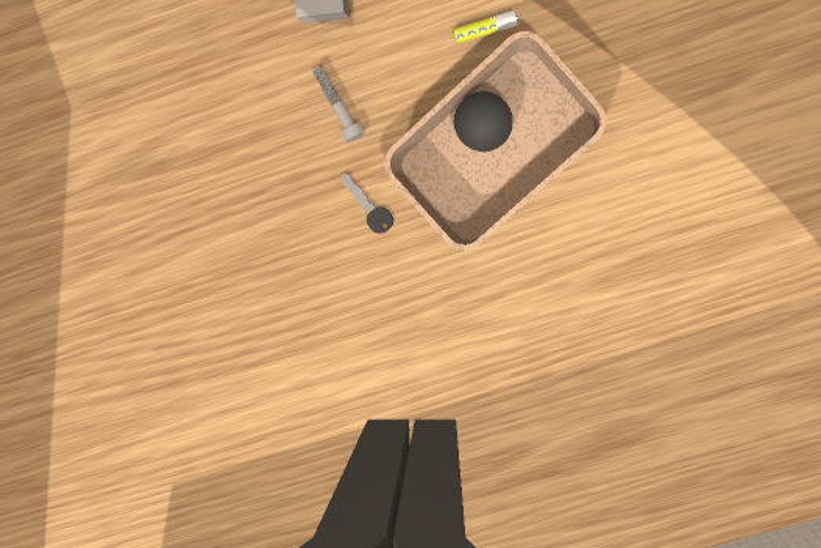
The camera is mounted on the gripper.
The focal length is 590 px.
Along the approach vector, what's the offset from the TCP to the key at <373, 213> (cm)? 33 cm
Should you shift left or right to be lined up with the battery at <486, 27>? Right
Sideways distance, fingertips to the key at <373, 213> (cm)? 6 cm to the left
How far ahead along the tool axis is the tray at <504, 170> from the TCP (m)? 0.33 m
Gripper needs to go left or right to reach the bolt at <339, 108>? Left
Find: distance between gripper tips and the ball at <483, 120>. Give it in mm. 301 mm
